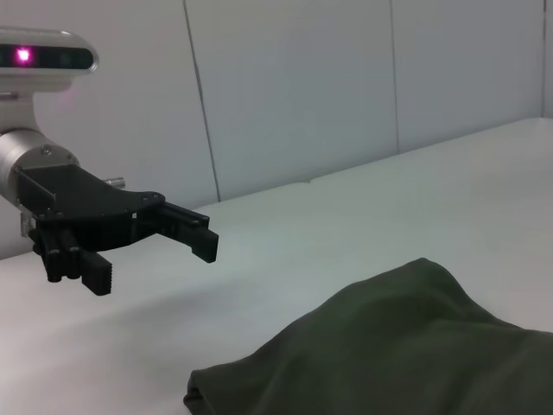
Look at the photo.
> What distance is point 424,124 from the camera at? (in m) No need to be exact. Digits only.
1.07
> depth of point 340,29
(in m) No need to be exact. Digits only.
0.93
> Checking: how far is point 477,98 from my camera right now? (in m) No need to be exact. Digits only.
1.10
